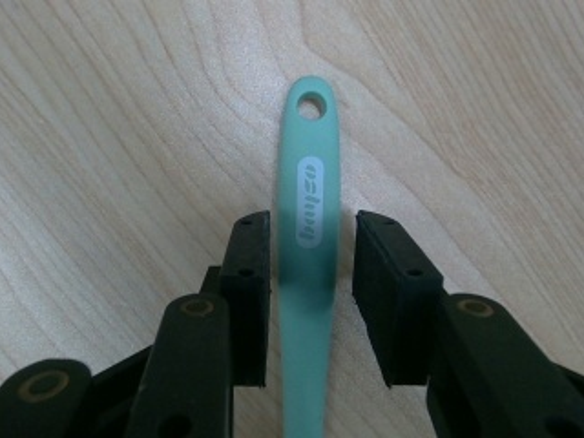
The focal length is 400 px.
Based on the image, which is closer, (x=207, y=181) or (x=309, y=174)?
(x=309, y=174)

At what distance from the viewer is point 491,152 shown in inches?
4.67

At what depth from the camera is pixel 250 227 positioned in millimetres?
87

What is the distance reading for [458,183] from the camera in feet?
0.388

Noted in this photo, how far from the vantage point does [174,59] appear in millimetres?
110

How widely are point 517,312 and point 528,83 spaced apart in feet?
0.226

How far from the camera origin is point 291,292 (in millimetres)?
92

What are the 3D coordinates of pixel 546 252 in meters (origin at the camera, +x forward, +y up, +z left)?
(0.121, -0.010, -0.077)

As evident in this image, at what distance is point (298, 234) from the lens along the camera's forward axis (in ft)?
0.299

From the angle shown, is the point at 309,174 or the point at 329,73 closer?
the point at 309,174

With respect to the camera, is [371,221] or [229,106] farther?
[229,106]

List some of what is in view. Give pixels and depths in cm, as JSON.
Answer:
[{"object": "wooden table", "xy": [59, 137], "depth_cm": 10.9}, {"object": "teal utensil handle", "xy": [309, 183], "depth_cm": 9.1}]

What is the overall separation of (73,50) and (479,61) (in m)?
0.116

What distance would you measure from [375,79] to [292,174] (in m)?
0.045

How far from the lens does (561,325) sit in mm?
123

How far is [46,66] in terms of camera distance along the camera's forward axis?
108 mm

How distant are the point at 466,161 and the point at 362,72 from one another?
40 mm

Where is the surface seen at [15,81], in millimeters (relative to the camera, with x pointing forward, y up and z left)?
(107, 38, 77)
